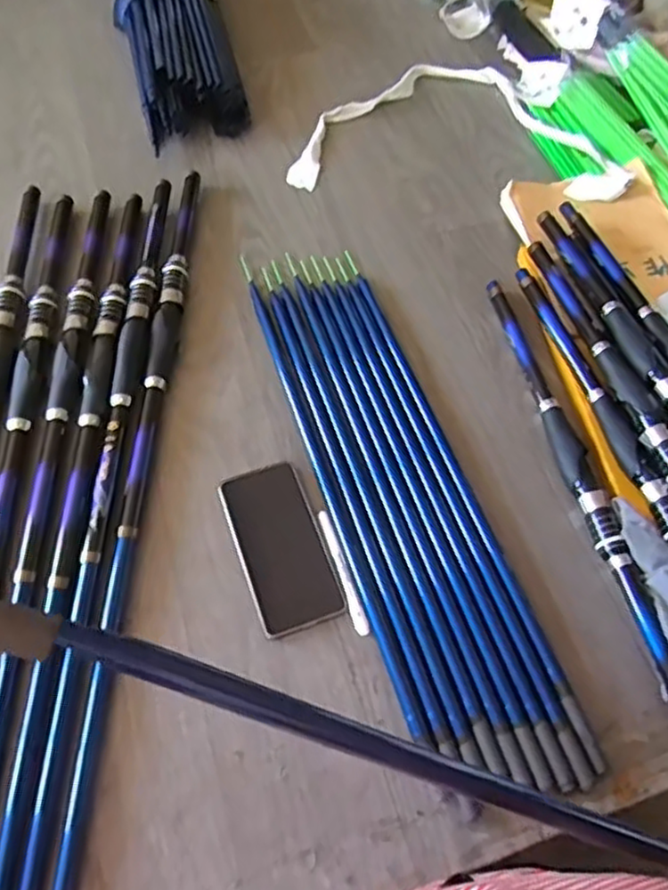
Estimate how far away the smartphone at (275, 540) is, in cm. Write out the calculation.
Edge pixels: (251, 471), (309, 627)
Real size across the view ≈ 15.3 cm
Size in the image = √((309 - 251)² + (627 - 471)²) = 166 px
Focal length ≈ 690 px
Depth = focal length × real size / size in the image = 690 × 15.3 / 166 = 63.6 cm
